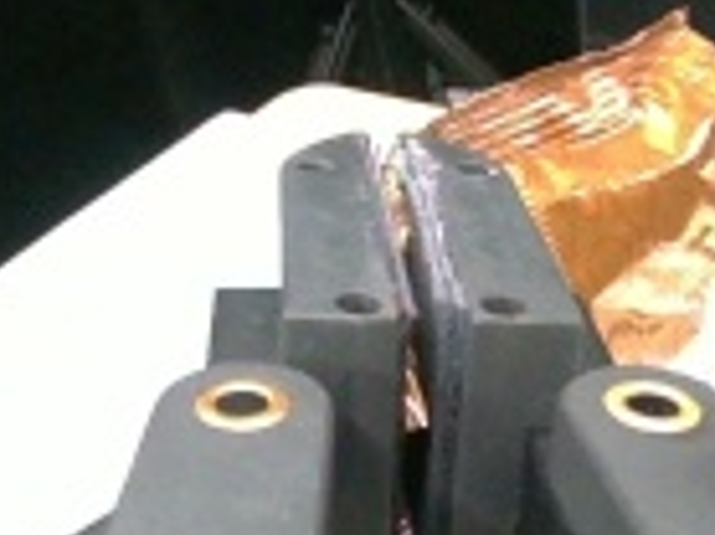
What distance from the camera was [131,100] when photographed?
1353 mm

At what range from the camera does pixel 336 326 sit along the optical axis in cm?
8.1

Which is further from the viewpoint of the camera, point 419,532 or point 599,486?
point 419,532

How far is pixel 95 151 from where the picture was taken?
133.9cm

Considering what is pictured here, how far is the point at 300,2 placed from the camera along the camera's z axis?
1497mm

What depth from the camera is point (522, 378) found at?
8.1 centimetres

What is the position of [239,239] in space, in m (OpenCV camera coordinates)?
(-0.053, -0.013, 0.492)

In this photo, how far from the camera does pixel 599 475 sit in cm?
6.7

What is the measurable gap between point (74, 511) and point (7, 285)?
0.154 meters

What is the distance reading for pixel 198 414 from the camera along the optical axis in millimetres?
71

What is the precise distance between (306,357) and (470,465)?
14 millimetres

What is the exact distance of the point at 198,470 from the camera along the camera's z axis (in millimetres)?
66

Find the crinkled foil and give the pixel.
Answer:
(599,177)

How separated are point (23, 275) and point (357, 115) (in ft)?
0.629

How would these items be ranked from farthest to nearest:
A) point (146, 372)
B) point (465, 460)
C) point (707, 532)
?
1. point (146, 372)
2. point (465, 460)
3. point (707, 532)

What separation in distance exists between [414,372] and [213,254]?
402mm

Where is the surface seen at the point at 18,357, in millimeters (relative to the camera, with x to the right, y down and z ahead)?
(-140, 37, 455)

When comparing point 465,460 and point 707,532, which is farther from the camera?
point 465,460
